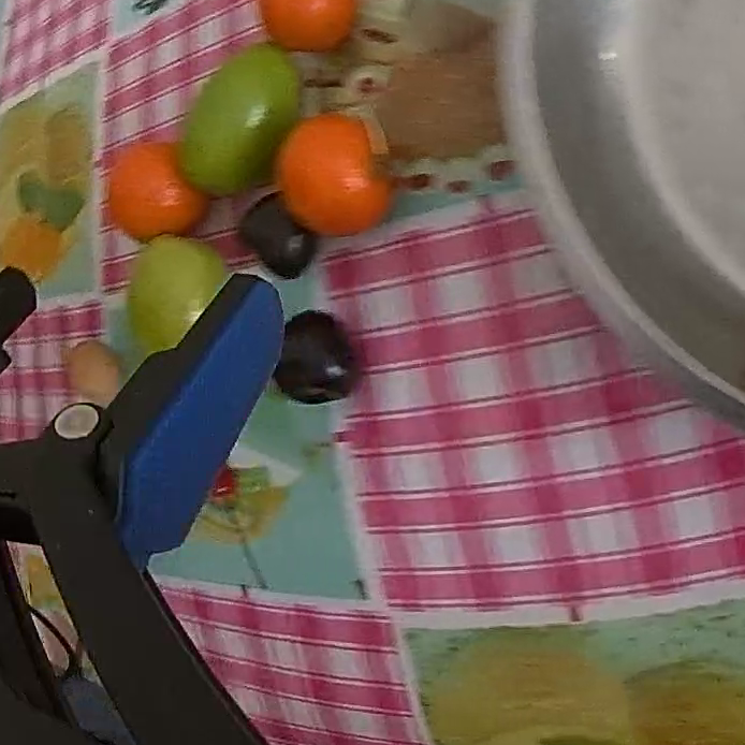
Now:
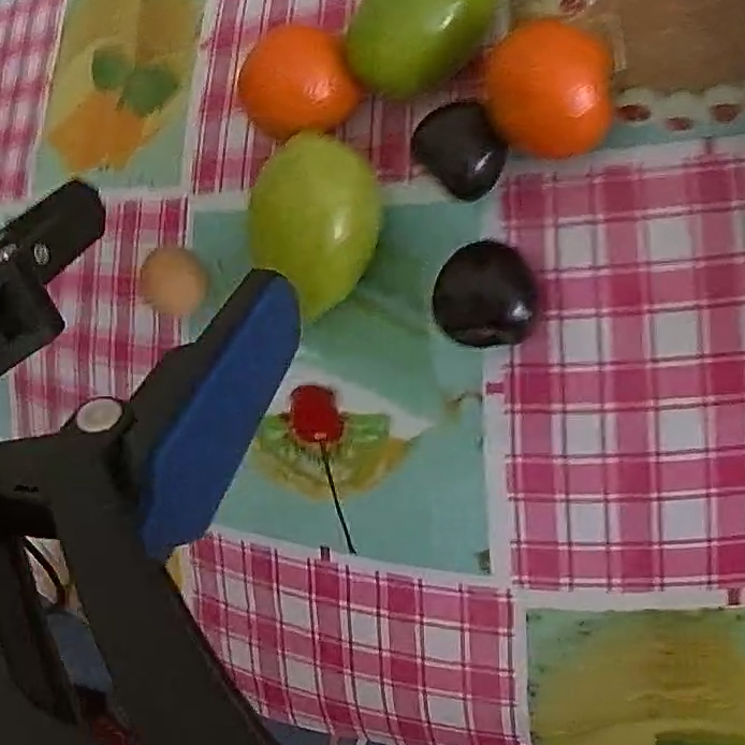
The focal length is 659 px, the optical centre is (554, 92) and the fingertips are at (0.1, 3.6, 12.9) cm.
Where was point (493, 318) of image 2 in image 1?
[314, 379]
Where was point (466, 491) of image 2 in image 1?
[335, 528]
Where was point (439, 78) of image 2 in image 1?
[255, 176]
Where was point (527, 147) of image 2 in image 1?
[320, 228]
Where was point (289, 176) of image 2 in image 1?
[149, 276]
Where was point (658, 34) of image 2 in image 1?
[435, 106]
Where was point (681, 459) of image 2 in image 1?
[504, 490]
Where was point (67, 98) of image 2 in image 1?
[2, 221]
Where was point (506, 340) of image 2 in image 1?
[334, 396]
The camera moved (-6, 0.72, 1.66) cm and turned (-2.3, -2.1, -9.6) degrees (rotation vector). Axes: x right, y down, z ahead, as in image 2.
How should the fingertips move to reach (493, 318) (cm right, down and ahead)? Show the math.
Match in image 1: (314, 379)
Lens distortion: too large to triangulate
Depth by eye ≈ 15.7 cm
Right of the camera ≈ -1.5 cm
Down from the camera ≈ 5.6 cm
From the fingertips = (right, down, depth) − fingertips = (-1.5, 5.6, 15.7) − (0.1, 3.6, 12.9) = (-1.6, 2.0, 2.8) cm
Between the fingers? no
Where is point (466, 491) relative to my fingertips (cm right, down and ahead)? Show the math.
Match in image 1: (335, 528)
Lens distortion: too large to triangulate
Depth by eye ≈ 15.9 cm
Right of the camera ≈ -2.5 cm
Down from the camera ≈ 11.1 cm
From the fingertips = (right, down, depth) − fingertips = (-2.5, 11.1, 15.9) − (0.1, 3.6, 12.9) = (-2.6, 7.5, 3.0) cm
Between the fingers? no
